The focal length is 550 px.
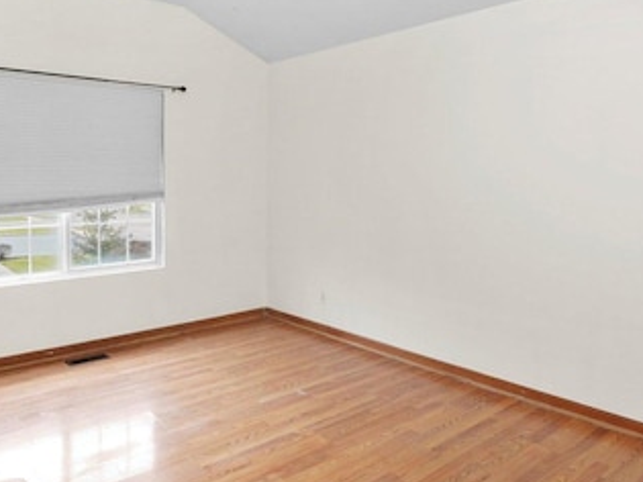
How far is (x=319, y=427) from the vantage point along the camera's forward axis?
10.2 ft

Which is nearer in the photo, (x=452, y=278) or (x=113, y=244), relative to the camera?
(x=452, y=278)

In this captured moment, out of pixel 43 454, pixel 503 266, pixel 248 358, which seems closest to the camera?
pixel 43 454

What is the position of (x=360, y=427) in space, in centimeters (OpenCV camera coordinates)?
(22, 100, 312)

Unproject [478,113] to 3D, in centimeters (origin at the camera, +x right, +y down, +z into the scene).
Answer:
(105, -86, 351)

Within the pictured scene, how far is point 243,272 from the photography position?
5.17m

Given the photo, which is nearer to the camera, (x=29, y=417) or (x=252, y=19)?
(x=29, y=417)

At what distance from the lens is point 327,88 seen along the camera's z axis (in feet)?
15.0

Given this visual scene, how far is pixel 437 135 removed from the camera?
3.78m

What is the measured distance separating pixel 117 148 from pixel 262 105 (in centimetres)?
144

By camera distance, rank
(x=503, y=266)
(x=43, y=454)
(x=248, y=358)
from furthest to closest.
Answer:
(x=248, y=358) → (x=503, y=266) → (x=43, y=454)

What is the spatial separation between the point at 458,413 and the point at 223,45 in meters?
3.54

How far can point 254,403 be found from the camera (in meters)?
3.43

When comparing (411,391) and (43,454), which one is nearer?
(43,454)

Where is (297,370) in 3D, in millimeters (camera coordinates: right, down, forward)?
(-158, 881, 3969)

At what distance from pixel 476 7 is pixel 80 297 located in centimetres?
352

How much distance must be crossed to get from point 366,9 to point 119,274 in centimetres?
277

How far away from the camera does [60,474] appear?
105 inches

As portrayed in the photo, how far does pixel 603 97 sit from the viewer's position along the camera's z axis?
290 centimetres

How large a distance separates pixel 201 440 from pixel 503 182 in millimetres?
2297

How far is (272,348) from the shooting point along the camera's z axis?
447 cm

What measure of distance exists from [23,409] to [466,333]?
8.95ft

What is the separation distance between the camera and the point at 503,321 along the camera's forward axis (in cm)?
352
